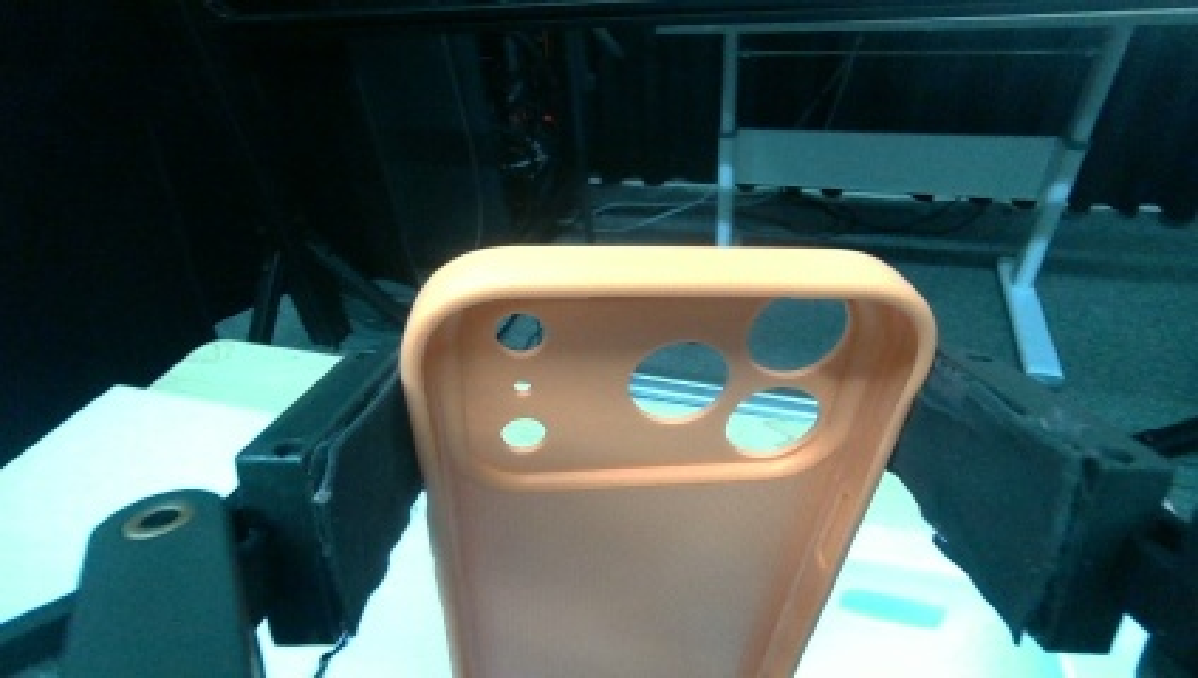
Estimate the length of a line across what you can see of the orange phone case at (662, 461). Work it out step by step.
Real size ≈ 6.7 cm
Opposite edges: (422, 461), (885, 461)
Size in the image = 885 − 422 = 463 px
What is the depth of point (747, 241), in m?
1.83
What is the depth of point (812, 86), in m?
1.72
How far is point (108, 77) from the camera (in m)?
1.09
